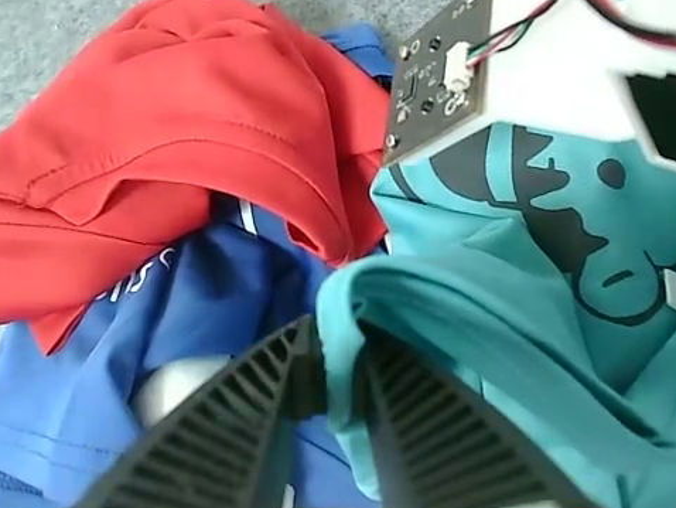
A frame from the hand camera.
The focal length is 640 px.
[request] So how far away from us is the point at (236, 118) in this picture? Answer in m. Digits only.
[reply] 0.233
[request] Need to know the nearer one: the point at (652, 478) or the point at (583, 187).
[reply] point at (652, 478)
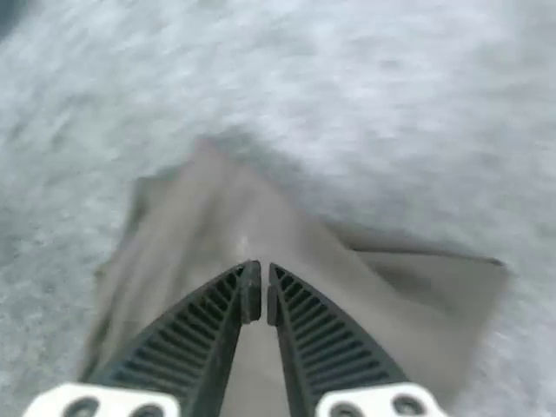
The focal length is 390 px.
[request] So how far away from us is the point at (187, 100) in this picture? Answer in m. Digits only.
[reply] 0.167
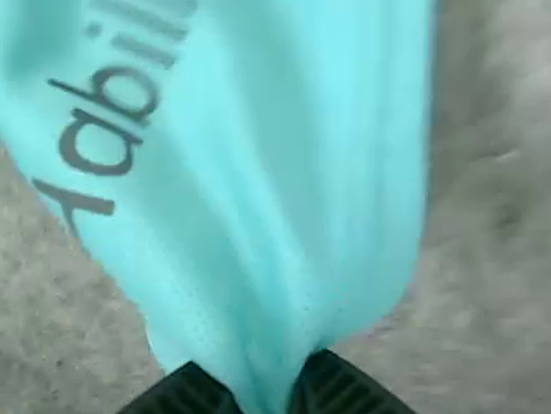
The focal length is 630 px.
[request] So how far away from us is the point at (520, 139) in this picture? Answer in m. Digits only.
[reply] 0.228
